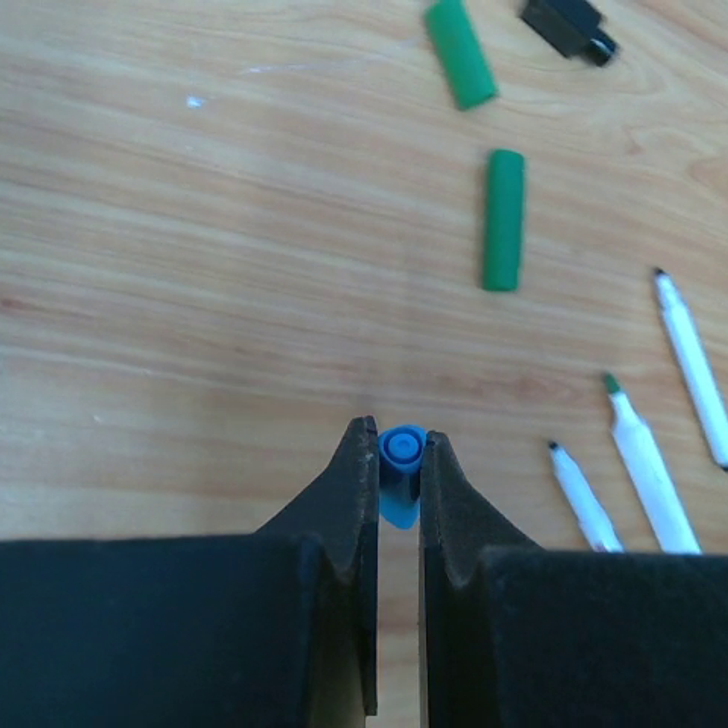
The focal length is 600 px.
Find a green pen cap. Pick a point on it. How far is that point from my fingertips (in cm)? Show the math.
Where the fingertips would meet: pixel (402, 443), depth ≈ 14.9 cm
Green pen cap: pixel (472, 82), depth ≈ 17.3 cm
Forward = object depth - fingertip depth = 17.3 - 14.9 = 2.4 cm
Right of the fingertips ≈ 2.0 cm
Down from the fingertips ≈ -10.3 cm
Total distance = √(forward² + right² + down²) = √(2.4² + 2.0² + (-10.3)²) = 10.8 cm
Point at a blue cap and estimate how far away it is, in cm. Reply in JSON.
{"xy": [401, 443], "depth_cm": 13.0}
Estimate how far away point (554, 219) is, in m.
0.197
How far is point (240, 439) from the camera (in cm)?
15.7
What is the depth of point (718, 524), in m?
0.234
